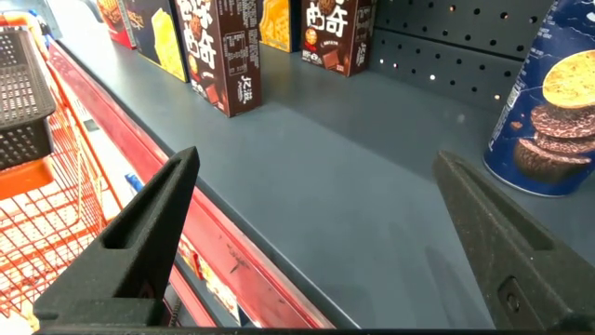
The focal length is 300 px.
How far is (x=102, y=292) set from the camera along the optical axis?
2.55 inches

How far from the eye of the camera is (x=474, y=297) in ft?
0.555

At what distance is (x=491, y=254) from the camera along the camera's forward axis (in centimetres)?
8.8

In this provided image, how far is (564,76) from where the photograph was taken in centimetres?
18.4

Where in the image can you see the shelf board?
[336,177]

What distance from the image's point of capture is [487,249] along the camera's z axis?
0.296 feet
